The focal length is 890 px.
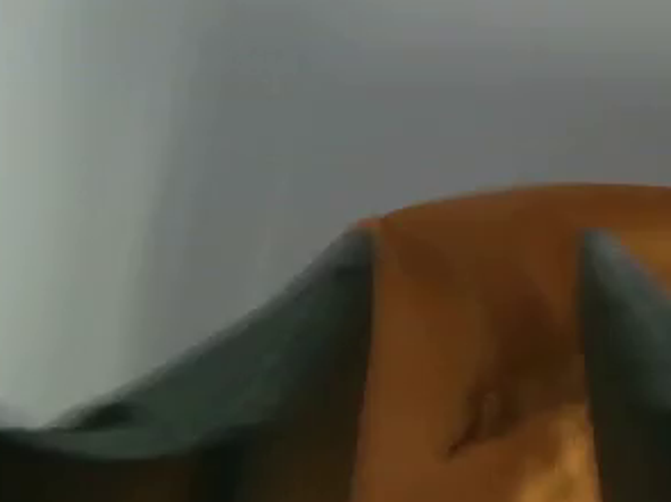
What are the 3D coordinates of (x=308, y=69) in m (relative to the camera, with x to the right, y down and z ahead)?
(-0.010, -0.071, 0.350)

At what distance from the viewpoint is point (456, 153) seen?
356mm

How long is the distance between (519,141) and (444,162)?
3.3cm

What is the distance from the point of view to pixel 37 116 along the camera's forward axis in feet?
1.120

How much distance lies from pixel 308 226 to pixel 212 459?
0.294 meters

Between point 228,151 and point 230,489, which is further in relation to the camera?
point 228,151

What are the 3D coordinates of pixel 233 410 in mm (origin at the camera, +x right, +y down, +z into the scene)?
(-8, 13, 81)

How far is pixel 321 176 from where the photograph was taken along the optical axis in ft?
1.155

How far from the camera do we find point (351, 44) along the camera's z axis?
1.153 feet

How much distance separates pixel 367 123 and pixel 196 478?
30.8 centimetres

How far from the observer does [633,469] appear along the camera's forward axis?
0.243 ft

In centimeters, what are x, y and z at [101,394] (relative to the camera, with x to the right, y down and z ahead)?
(-8.2, 5.1, 34.8)

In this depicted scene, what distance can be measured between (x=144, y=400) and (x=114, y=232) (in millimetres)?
267

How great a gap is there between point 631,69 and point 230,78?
16.6 centimetres

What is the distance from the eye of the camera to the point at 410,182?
1.165 feet

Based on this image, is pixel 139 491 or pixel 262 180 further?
pixel 262 180

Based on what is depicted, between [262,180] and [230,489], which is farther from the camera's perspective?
[262,180]

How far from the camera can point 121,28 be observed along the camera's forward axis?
0.343 metres

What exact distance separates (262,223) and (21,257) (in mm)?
85

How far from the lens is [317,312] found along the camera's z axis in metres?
0.108

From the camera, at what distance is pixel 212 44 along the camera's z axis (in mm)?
346
